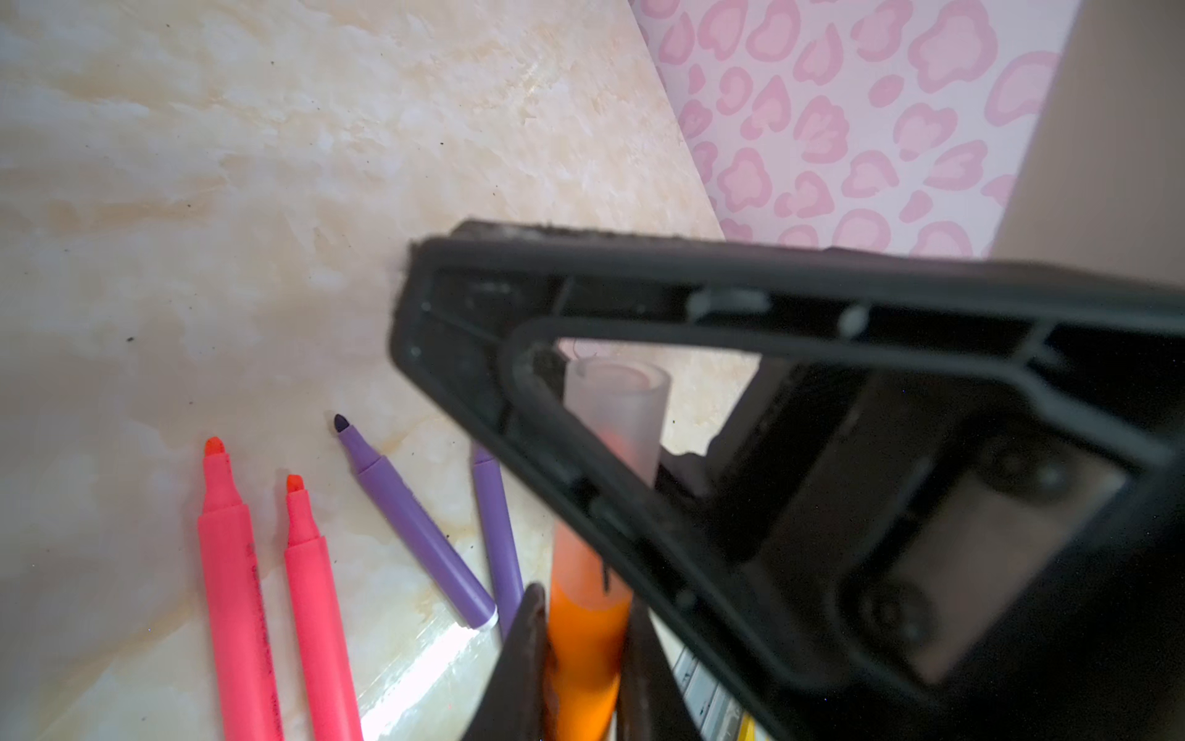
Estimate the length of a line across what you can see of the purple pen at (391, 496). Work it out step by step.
Real span ~ 12.1 cm
Edges: (334, 419), (489, 626)
Apparent span = sqrt((489 - 334)**2 + (626 - 419)**2) = 259 px
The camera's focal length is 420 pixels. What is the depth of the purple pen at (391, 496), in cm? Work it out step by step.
Distance from the camera = focal length * real span / apparent span = 420 * 12.1 / 259 = 19.6 cm
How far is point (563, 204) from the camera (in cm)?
37.6
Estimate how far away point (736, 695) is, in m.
0.053
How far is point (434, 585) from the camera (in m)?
0.208
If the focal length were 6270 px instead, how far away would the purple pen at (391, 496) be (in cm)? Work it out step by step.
Distance from the camera = focal length * real span / apparent span = 6270 * 12.1 / 259 = 292.9 cm
